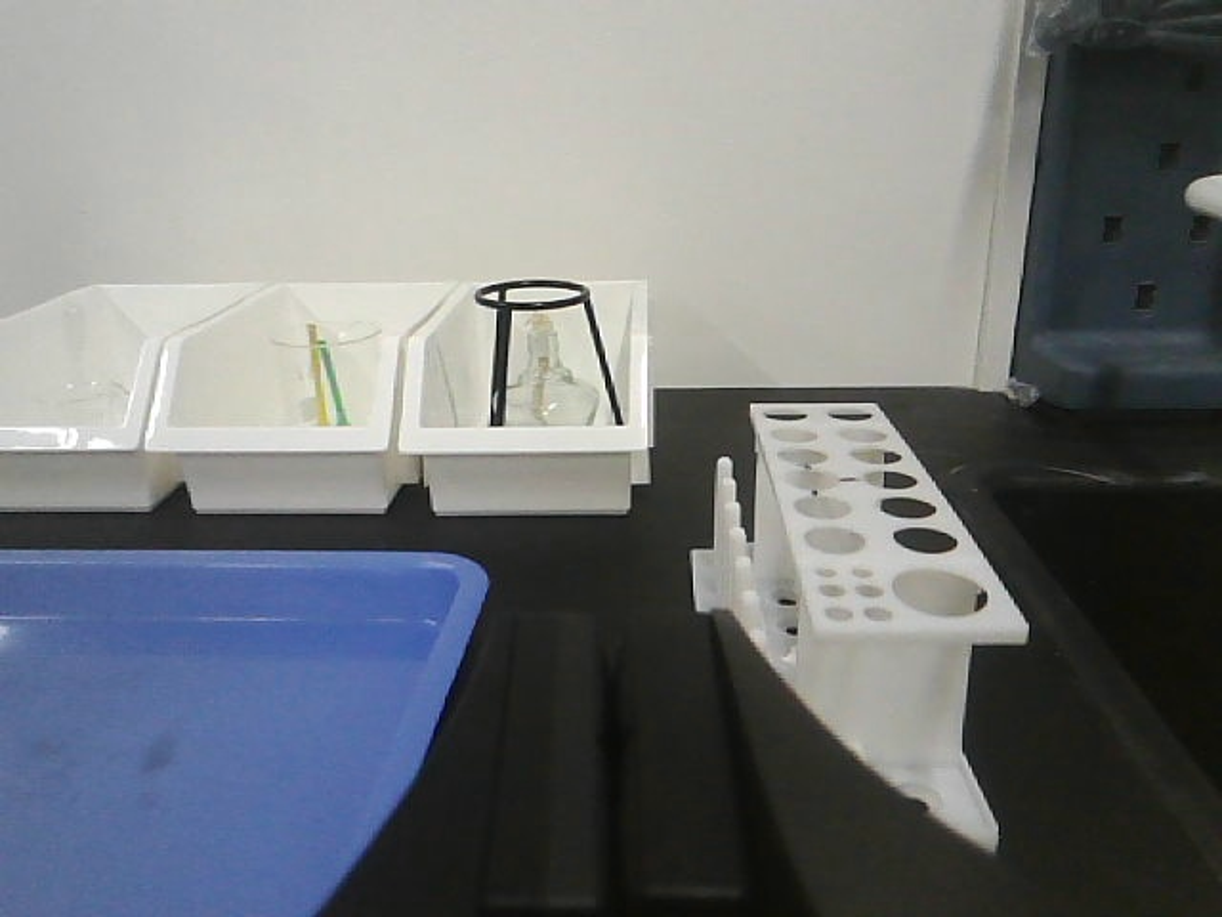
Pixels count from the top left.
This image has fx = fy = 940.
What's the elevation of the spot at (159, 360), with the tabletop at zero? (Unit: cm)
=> about 10.1cm
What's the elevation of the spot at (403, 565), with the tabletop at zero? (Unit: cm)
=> about 3.1cm
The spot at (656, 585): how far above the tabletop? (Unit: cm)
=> about 0.0cm
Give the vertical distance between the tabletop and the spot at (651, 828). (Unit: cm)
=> about 20.9cm
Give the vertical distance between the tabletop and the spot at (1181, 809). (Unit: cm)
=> about 0.0cm
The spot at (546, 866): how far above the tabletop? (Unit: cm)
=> about 21.1cm
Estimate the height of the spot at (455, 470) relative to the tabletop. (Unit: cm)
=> about 3.6cm
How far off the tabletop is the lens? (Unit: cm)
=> about 26.6cm
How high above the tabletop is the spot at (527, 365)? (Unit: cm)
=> about 7.7cm
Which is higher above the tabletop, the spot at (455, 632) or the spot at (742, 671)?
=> the spot at (742, 671)
